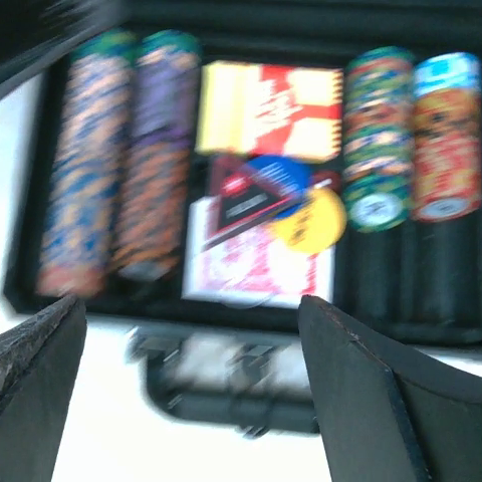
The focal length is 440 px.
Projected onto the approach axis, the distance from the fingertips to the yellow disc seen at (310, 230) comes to 4.3 in.
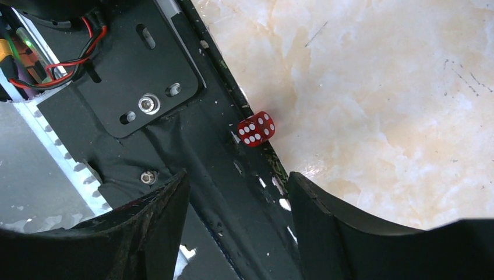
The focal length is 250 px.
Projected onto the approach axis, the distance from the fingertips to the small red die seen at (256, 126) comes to 1.0 in.
